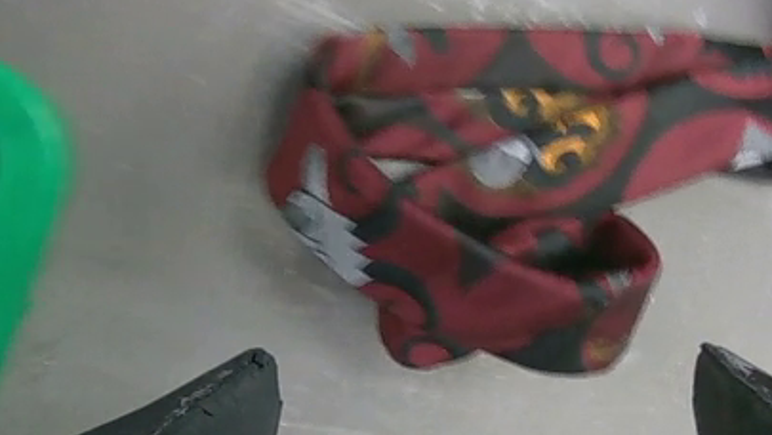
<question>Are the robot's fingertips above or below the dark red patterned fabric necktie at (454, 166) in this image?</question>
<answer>In the image, the robot's fingertips are below the dark red patterned fabric necktie at (454, 166).</answer>
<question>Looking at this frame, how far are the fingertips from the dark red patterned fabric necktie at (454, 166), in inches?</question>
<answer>About 3.3 inches from the dark red patterned fabric necktie at (454, 166).</answer>
